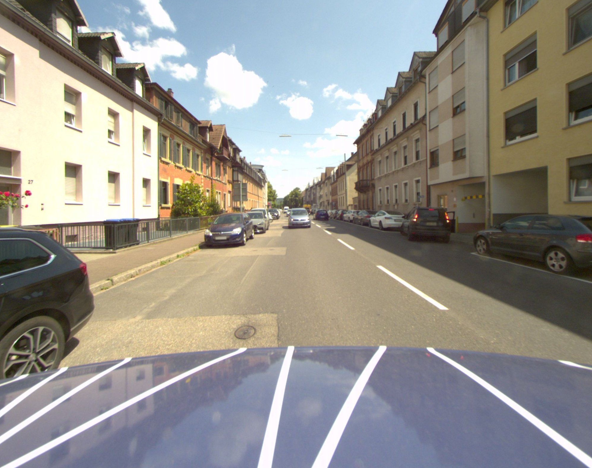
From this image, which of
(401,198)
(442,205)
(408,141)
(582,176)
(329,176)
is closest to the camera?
(582,176)

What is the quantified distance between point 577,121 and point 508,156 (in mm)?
2878

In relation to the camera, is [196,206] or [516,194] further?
[196,206]

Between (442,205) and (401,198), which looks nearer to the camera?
(442,205)

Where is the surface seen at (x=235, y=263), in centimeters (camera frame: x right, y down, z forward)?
(-190, 91, 860)

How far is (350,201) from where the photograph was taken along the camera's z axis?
2072 inches

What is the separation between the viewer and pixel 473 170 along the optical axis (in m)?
14.5

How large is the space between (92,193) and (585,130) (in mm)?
19420

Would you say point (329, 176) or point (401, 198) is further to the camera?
point (329, 176)

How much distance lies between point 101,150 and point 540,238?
55.1 ft

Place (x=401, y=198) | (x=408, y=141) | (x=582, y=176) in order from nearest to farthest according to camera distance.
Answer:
(x=582, y=176), (x=408, y=141), (x=401, y=198)

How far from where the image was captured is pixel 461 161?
1534 cm

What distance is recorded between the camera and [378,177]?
31.9m

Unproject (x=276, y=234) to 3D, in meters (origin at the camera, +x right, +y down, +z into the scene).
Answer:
(-1.26, 0.01, 17.34)

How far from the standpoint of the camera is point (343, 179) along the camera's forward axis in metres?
55.6

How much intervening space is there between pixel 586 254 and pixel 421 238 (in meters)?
7.23

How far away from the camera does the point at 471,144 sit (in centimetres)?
1446

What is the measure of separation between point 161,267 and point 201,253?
2.67 meters

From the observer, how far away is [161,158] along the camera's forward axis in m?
17.7

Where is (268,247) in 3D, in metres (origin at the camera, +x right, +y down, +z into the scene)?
(-1.23, 0.55, 11.97)

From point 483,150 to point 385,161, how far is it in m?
15.6

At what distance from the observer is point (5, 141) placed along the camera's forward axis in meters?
8.08

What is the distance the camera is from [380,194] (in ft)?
105
